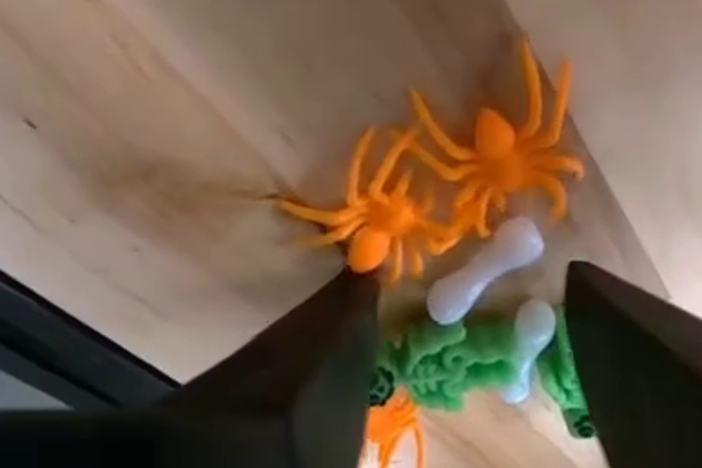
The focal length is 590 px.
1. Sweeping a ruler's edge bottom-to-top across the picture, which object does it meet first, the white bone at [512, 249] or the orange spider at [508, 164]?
The white bone.
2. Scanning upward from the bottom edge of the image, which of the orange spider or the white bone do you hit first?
The white bone.
